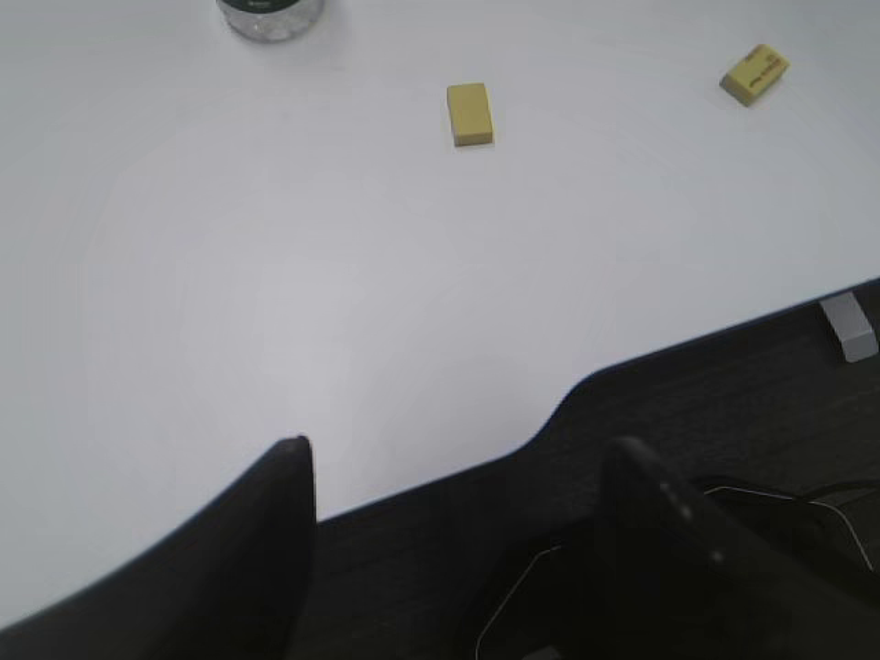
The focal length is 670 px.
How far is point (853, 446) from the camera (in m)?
1.045
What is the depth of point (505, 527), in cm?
99.6
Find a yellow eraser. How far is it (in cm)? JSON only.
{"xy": [469, 99], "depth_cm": 37.4}
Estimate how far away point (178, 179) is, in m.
0.364
